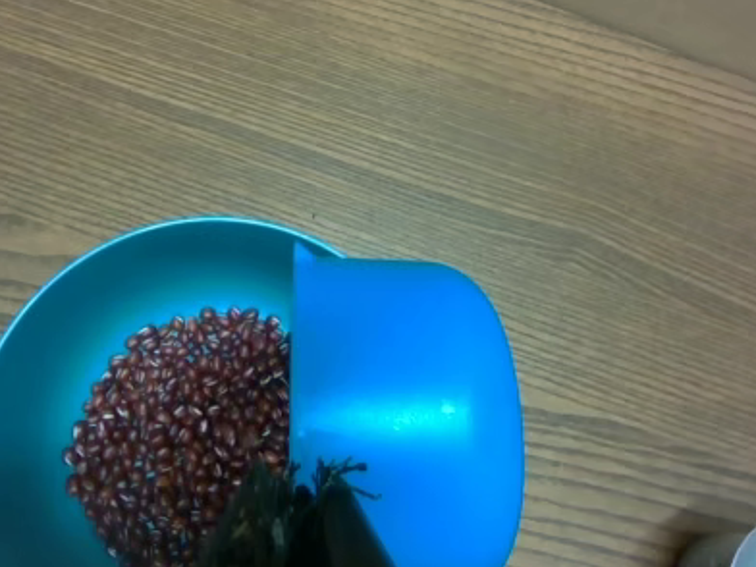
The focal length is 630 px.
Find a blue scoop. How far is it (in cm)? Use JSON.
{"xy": [404, 380], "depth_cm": 11.3}
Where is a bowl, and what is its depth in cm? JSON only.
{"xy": [189, 265], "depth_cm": 26.0}
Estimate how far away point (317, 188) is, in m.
0.36
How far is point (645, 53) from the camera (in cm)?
41.1
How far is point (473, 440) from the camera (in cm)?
11.1
